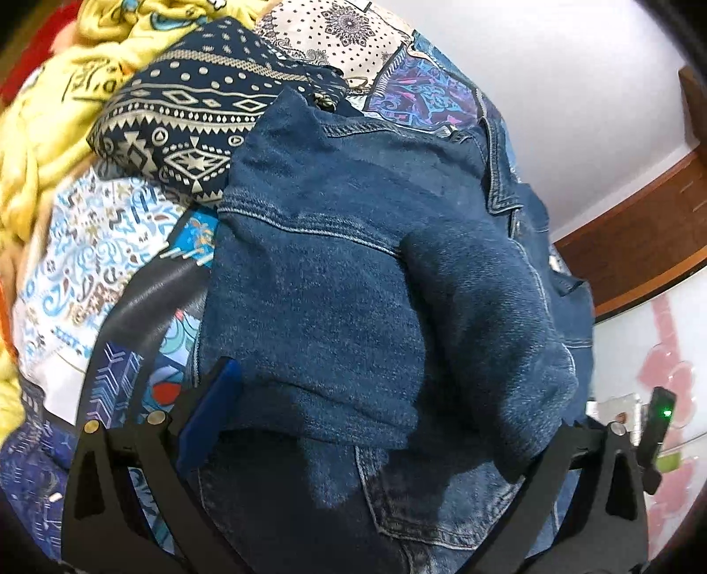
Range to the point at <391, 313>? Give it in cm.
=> 12.3 centimeters
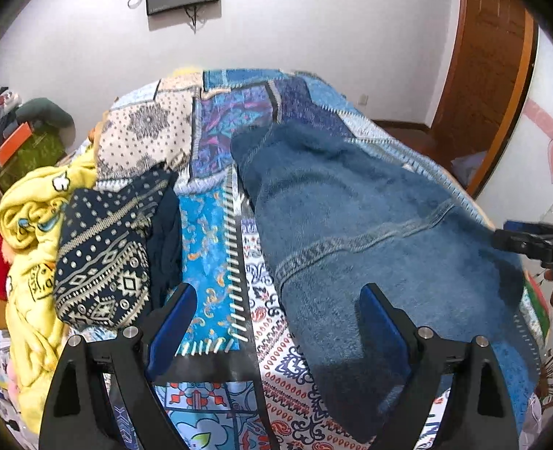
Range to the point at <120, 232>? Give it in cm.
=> 26.0 centimeters
